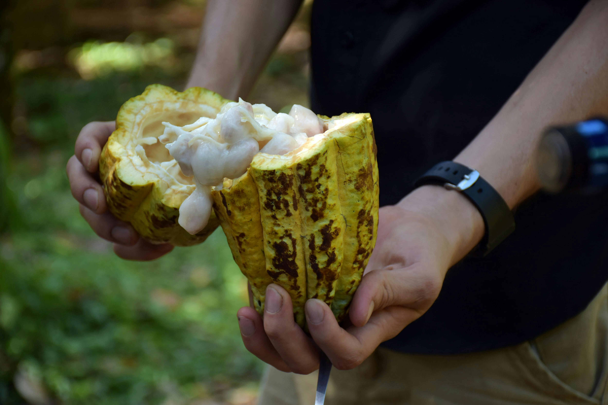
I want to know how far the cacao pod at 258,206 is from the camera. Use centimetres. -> 44.6 centimetres.
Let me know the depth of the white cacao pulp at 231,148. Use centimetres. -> 45.6 centimetres.
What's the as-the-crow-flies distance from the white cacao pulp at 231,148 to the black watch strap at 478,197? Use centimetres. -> 16.3 centimetres.
